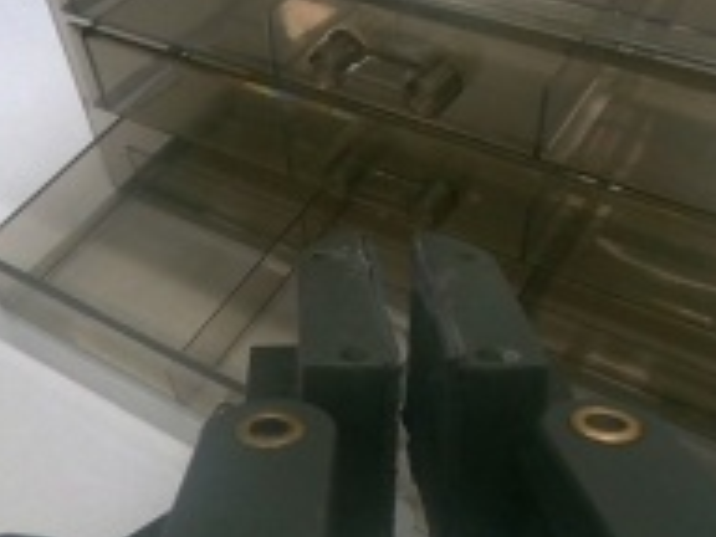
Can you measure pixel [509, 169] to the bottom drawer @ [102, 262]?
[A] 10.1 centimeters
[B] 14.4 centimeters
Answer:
[B]
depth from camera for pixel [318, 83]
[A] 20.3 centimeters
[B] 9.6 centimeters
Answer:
[A]
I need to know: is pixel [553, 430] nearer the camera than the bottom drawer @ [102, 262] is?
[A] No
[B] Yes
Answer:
[B]
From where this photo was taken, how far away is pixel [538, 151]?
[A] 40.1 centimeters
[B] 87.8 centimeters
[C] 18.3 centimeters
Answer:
[C]
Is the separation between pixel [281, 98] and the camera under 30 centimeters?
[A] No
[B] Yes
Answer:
[B]
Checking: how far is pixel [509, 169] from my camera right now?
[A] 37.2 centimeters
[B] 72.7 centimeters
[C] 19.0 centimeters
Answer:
[C]
